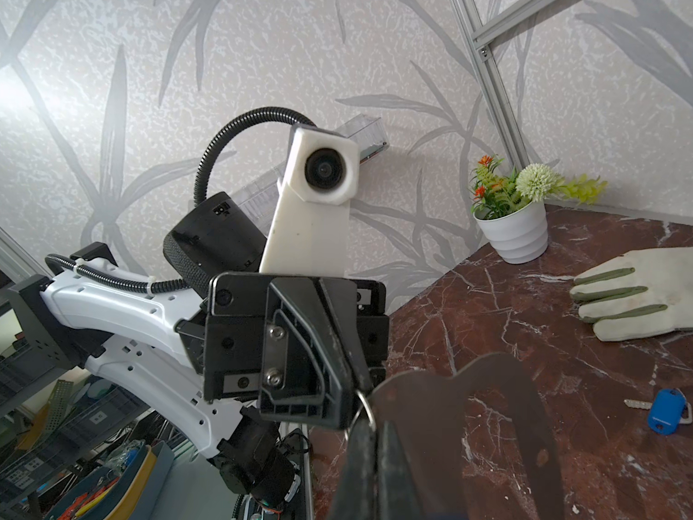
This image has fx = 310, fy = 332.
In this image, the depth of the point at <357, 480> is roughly 0.07 meters.
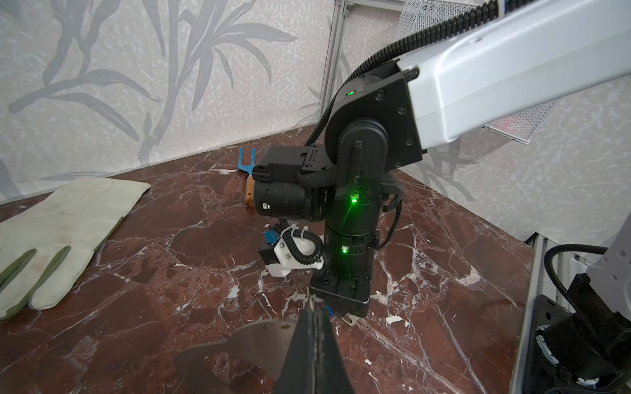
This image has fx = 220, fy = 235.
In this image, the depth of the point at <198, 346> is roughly 0.27 meters.
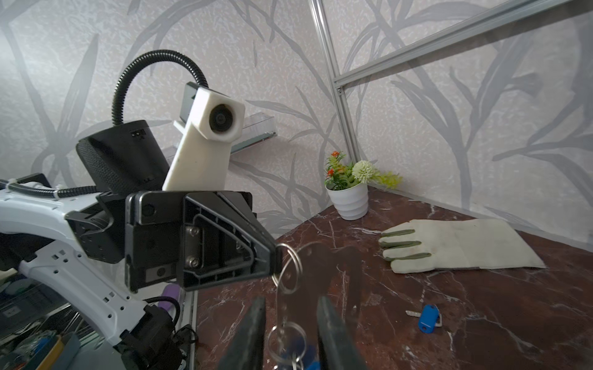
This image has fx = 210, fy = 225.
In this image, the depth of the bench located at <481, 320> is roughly 0.33 meters.
